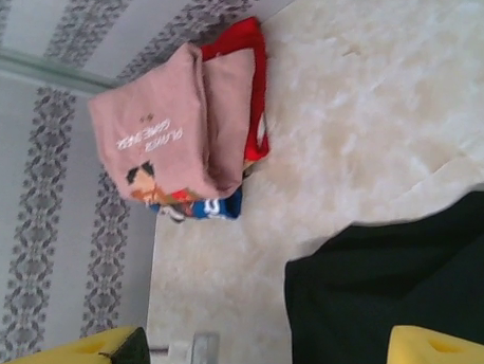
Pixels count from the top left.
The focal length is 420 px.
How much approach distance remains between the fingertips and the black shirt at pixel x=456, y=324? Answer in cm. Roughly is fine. 17 centimeters
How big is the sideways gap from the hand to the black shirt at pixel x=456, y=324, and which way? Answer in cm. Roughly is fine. Right 14 centimeters
